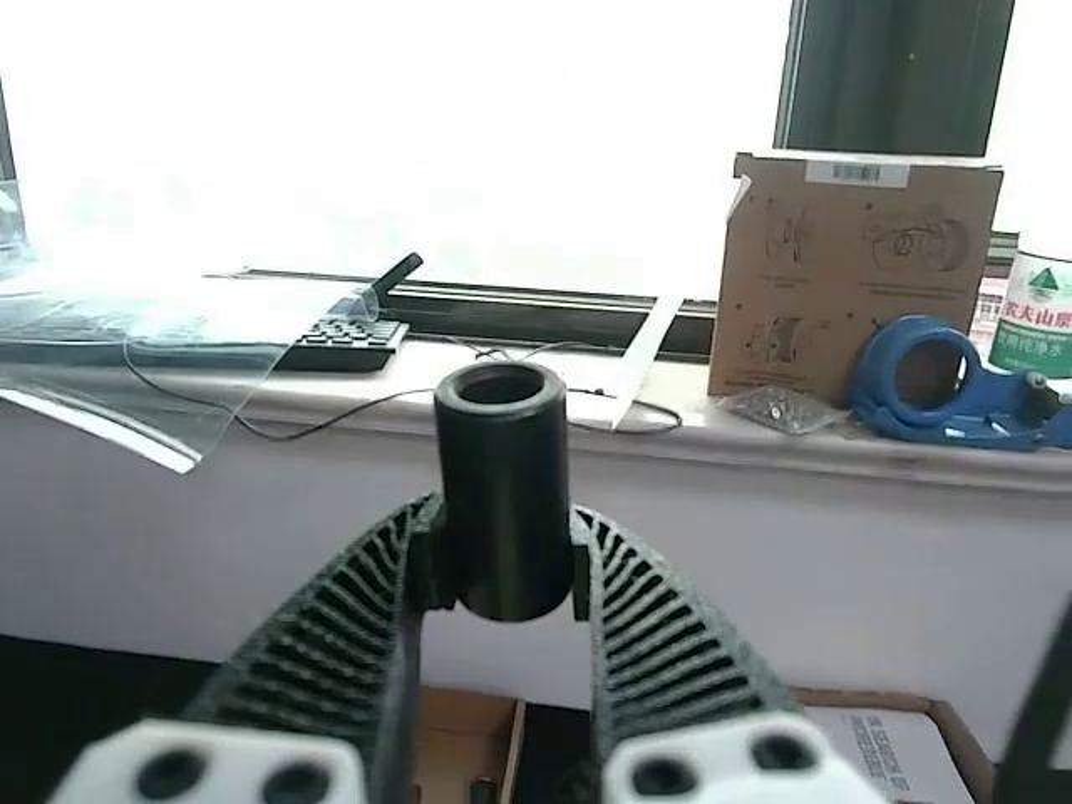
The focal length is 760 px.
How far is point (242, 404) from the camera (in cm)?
57.8
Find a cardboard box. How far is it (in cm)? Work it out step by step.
Pixel: (843, 242)
Opposite edges: (723, 267), (977, 288)
Size in the image = √((977 − 723)² + (288 − 267)²) = 255 px
Actual size ≈ 17.7 cm
Depth = focal length × actual size ÷ size in the image = 760 × 17.7 ÷ 255 = 52.8 cm
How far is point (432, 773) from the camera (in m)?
0.592
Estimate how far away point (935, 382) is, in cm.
56.0
